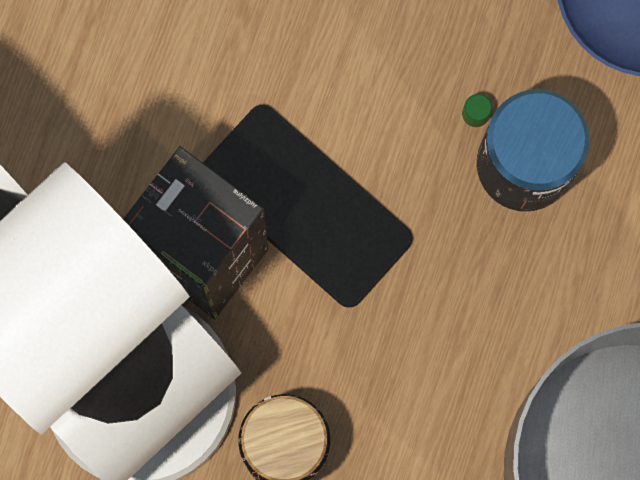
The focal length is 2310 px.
Measured from the camera, the box seen at (200, 230) is 5.1 ft away.
The can seen at (532, 150) has a depth from the camera of 5.4 ft.
The distance between the camera and the cylinder seen at (477, 110) comes out to 5.7 ft.
From where the picture was taken, the jar seen at (284, 439) is about 5.3 ft away.
Point (299, 249) has a depth from the camera of 5.7 ft.
The straight-line distance between the can seen at (532, 150) and the box seen at (200, 230) is 0.9 ft.
